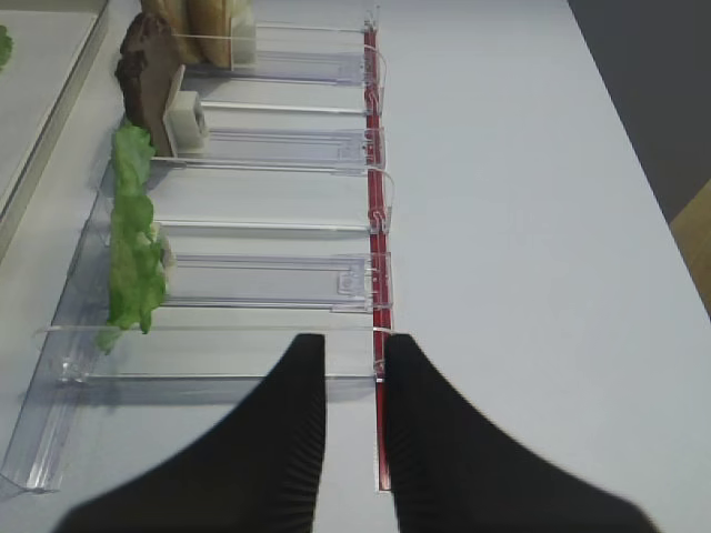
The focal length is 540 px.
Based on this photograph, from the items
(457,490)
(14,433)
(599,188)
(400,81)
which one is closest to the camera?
(457,490)

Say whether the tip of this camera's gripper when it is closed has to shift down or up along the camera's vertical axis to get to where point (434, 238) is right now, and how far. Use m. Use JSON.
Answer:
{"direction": "up", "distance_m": 0.033}

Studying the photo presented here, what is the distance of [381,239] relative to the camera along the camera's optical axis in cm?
35.5

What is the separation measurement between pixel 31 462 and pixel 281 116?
278 millimetres

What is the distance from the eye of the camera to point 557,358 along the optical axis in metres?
0.312

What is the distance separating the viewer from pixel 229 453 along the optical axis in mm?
71

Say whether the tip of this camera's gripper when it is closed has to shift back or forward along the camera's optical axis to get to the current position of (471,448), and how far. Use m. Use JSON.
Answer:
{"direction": "back", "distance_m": 0.050}

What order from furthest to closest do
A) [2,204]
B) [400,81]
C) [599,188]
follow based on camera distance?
[400,81]
[599,188]
[2,204]

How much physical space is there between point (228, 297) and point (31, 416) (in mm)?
113

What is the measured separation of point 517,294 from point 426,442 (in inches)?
10.90

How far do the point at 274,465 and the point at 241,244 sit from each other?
0.941 feet

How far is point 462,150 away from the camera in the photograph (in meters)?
0.411

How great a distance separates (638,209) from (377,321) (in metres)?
0.211

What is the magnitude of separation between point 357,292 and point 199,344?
9.6cm

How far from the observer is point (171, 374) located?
0.291 m

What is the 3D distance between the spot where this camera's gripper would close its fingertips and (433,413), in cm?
4.1

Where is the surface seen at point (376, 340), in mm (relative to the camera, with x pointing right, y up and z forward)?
(10, -52, 311)

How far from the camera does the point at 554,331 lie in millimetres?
322

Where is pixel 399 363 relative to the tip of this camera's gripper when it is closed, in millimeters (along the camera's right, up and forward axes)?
(8, 4, -22)

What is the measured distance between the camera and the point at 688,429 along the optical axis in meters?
0.292

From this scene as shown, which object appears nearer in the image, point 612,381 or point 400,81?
point 612,381

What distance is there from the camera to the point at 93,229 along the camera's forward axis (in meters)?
0.346

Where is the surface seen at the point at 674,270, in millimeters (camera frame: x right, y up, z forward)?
(206, -13, 356)

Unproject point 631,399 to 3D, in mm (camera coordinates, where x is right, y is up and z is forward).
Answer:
(150, -82, 300)

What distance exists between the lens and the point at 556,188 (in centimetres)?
39.4

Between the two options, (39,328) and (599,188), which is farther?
(599,188)

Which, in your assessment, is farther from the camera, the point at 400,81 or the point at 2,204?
the point at 400,81
